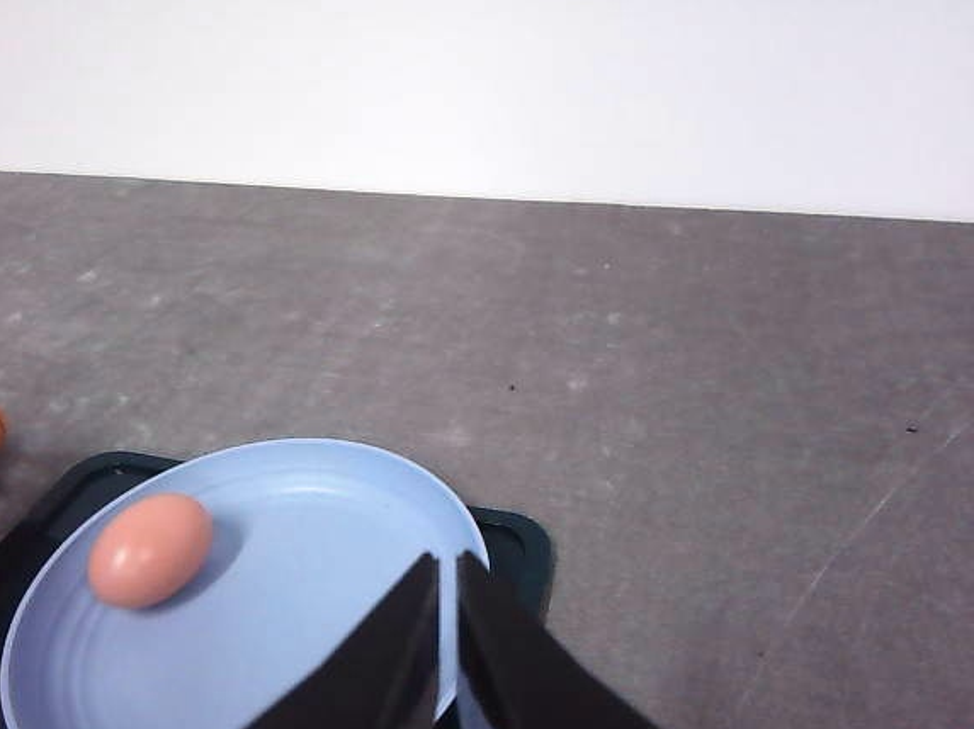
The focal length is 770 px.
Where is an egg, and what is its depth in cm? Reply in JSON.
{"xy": [152, 546], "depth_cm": 33.9}
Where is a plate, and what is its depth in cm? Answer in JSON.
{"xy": [118, 697], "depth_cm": 31.5}
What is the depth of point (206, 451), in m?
0.450
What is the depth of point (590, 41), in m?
0.624
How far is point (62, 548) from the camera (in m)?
0.352
